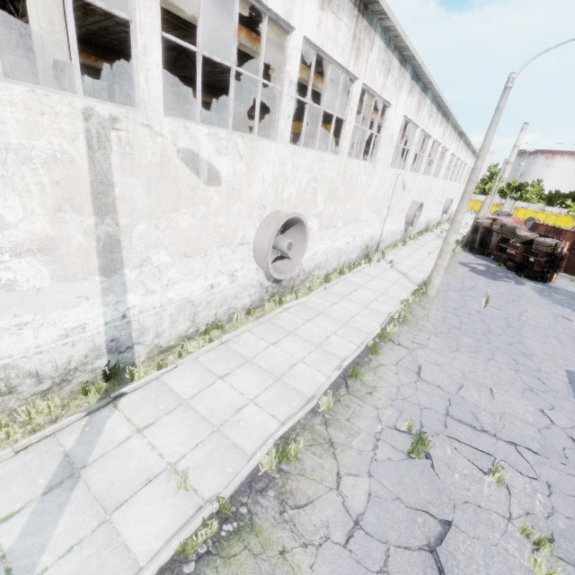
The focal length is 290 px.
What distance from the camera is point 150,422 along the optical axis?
5.59 m

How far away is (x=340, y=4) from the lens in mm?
8297

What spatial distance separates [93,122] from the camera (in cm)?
460

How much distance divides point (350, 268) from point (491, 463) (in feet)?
34.3

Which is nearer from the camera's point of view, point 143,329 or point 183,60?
point 143,329

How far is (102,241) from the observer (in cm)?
532

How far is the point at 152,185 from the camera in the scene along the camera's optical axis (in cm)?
570

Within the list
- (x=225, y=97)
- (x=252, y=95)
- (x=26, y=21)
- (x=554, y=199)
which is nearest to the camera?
(x=26, y=21)

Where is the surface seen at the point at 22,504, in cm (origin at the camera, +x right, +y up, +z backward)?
(-379, -310, -411)

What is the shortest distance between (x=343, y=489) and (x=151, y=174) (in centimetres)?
675

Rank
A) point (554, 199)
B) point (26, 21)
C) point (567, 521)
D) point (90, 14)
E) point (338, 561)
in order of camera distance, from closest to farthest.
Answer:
point (338, 561) → point (567, 521) → point (26, 21) → point (90, 14) → point (554, 199)

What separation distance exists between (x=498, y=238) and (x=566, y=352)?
48.2ft

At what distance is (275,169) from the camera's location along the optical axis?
8.47 metres

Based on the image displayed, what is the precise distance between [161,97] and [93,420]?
617cm

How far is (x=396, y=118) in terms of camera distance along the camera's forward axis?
14.5 meters

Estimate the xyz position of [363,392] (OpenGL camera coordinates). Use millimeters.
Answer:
(1865, -2571, -7062)

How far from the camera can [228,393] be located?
6523 mm

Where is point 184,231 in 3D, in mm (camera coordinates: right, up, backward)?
(-2391, 1305, -6684)

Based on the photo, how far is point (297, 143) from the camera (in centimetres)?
3775

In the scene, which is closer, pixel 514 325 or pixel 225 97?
pixel 514 325

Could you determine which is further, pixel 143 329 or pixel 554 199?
pixel 554 199

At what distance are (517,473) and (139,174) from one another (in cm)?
933

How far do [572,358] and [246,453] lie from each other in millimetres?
12128
